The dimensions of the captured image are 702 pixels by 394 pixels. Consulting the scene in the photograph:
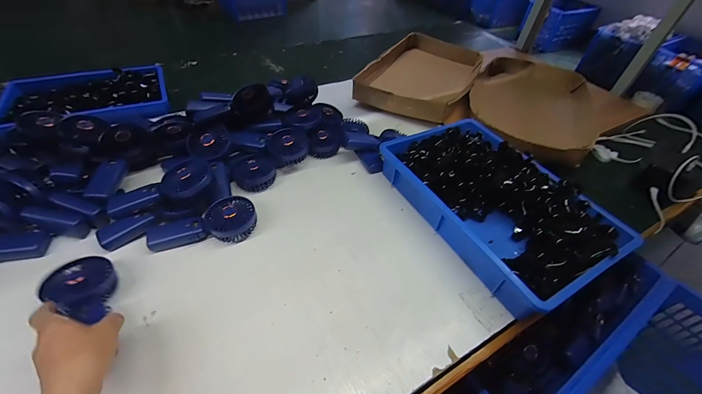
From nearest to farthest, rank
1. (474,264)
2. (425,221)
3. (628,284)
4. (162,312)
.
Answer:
(162,312), (474,264), (425,221), (628,284)

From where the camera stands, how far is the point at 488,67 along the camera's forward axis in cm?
116.8

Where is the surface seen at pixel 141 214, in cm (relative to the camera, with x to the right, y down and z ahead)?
(-37.9, 3.2, 56.7)

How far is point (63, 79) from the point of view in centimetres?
91.6

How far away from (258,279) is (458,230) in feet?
1.181

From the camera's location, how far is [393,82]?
1.404m

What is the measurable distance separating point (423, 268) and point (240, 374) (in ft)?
1.109

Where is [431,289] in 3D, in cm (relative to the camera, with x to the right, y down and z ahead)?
(14.0, 16.1, 54.7)

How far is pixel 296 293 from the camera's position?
0.516 metres

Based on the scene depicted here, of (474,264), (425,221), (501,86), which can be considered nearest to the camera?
(474,264)

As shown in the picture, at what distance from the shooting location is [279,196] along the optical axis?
2.220 feet

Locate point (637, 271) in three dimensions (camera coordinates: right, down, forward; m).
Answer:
(0.780, 0.204, 0.853)

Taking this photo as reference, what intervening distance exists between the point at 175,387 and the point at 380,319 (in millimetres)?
301

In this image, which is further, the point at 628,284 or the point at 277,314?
the point at 628,284

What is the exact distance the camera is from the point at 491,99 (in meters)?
1.213

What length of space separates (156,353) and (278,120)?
519 mm

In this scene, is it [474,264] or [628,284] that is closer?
[474,264]

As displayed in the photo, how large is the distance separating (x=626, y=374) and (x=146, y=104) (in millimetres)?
1681

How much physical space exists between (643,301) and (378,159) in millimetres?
835

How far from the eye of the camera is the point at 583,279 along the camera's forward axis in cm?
47.8

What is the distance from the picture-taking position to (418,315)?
51.5 centimetres

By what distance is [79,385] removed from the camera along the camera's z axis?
302 millimetres

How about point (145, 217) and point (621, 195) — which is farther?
point (621, 195)
